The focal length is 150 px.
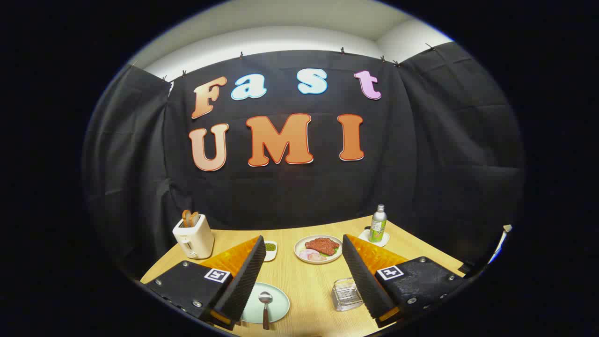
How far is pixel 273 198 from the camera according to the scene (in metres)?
0.861

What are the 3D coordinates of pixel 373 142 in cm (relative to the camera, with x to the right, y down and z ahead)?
(44.5, -23.6, 88.7)

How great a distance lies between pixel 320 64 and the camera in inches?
31.54

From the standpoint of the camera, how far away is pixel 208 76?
28.59 inches

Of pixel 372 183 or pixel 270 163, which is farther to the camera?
pixel 372 183

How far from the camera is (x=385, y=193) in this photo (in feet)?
3.065

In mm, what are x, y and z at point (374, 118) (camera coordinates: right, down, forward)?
(467, -425, 874)

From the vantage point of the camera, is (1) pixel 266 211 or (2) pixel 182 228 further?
(1) pixel 266 211

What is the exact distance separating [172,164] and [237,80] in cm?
79.9

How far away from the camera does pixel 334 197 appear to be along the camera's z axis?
2.939ft

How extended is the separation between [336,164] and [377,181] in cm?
33.0

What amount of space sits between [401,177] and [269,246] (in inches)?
37.68

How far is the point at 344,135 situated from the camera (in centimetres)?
86.4

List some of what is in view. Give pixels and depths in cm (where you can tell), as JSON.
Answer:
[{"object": "table", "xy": [309, 281], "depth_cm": 37.5}, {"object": "wire cutlery holder", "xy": [347, 294]}, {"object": "small white saucer", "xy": [383, 242], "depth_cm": 52.9}, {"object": "pale green plate", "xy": [280, 304]}, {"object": "cream toaster", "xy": [193, 236], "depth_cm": 41.6}, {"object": "small white dish", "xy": [270, 249], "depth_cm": 55.7}]

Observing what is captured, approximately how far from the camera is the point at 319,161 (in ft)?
2.834

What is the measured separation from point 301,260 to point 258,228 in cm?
46.9

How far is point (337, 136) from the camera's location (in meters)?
0.862

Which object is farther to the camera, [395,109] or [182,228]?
[395,109]
